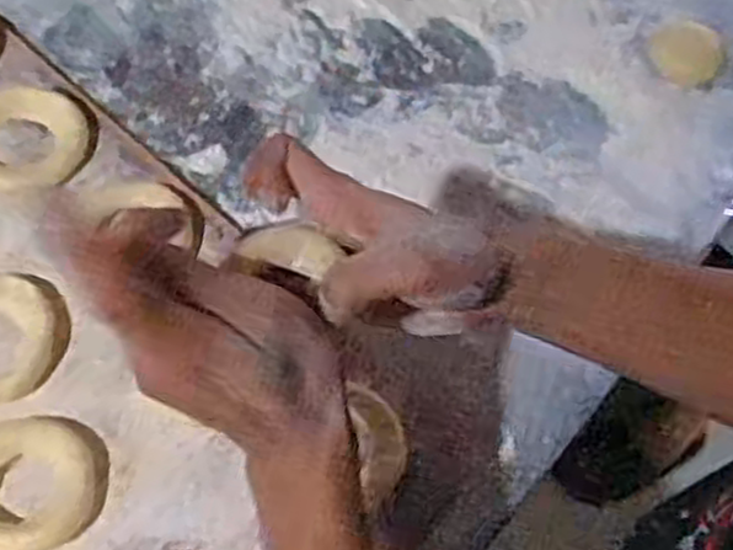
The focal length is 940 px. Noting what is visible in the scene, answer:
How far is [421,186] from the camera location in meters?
0.616

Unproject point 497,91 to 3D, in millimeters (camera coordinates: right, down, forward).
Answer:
(92, -129, 660)

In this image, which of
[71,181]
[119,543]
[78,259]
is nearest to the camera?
[78,259]

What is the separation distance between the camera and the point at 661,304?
435 mm

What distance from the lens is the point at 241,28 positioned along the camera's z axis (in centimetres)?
65.4

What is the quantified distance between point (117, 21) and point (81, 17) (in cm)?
2.5

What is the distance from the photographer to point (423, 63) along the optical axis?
0.669 m

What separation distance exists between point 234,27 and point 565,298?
0.344 m

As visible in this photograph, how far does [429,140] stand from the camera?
63.2 centimetres

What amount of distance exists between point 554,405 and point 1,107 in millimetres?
381

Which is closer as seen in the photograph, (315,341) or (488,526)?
(315,341)

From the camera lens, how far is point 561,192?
624 millimetres

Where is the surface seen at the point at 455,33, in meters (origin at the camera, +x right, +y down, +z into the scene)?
(0.065, -0.177, 0.688)

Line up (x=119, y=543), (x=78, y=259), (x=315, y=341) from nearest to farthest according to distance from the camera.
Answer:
(x=78, y=259), (x=315, y=341), (x=119, y=543)

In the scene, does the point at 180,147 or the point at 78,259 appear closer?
the point at 78,259

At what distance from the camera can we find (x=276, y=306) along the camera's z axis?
361mm

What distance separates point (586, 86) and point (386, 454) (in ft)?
1.038

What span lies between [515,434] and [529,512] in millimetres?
42

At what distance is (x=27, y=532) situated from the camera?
1.519ft

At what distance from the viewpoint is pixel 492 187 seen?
616 millimetres

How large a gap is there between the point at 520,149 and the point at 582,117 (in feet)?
0.189

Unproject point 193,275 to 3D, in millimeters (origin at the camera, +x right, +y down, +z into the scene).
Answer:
(-64, 0, 345)

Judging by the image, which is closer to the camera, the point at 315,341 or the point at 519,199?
the point at 315,341
